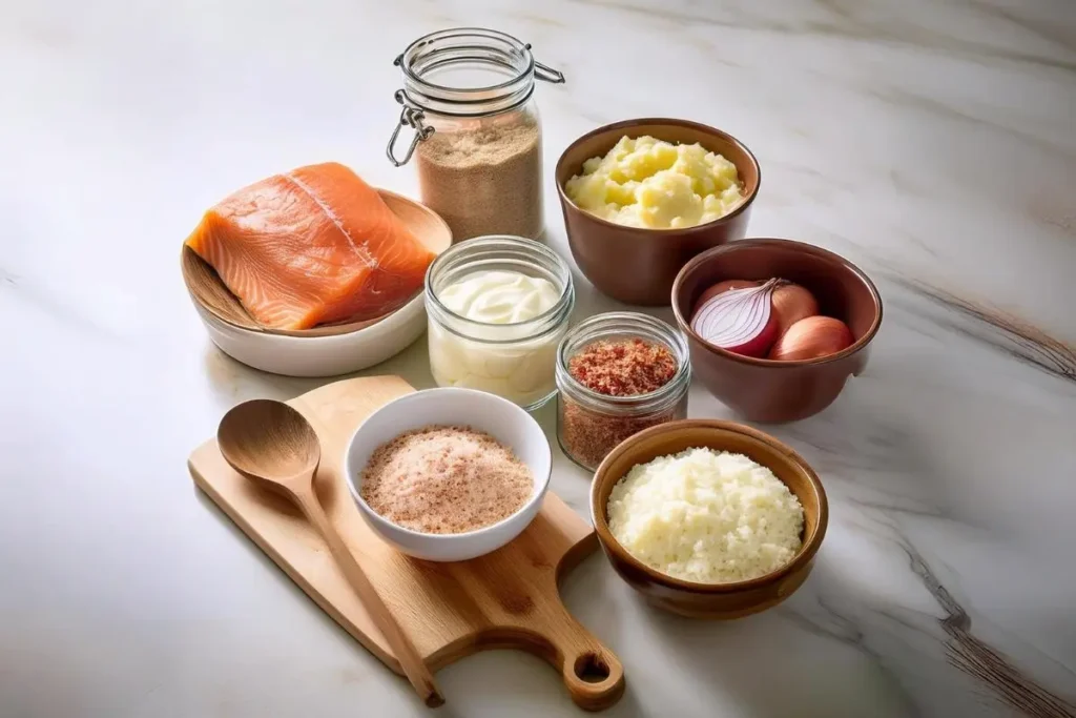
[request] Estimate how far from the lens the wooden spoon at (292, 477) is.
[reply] 1.052 m
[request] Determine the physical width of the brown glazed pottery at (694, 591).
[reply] 0.134 m
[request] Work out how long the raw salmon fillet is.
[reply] 0.164 m
